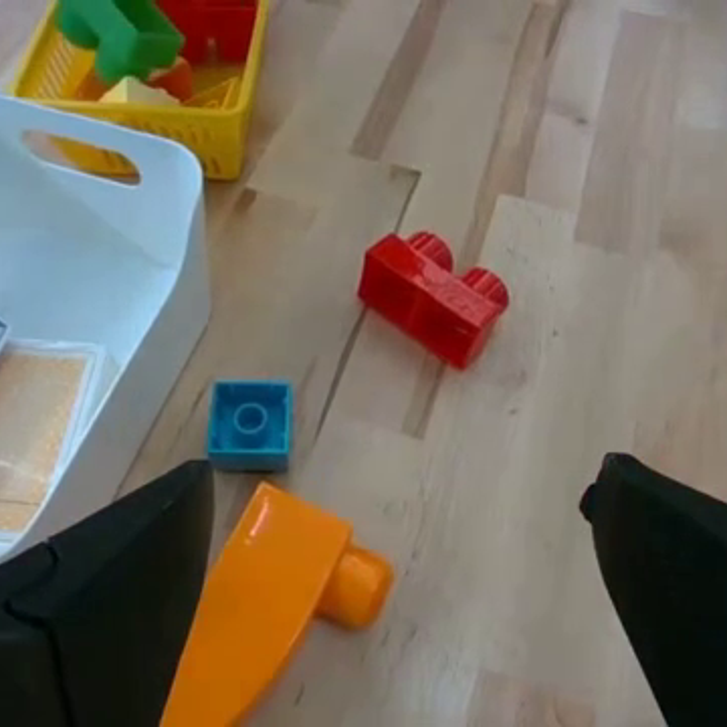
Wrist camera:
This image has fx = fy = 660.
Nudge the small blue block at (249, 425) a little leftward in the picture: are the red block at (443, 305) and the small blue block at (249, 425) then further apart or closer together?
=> further apart
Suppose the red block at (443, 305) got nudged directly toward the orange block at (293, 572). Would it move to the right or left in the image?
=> left
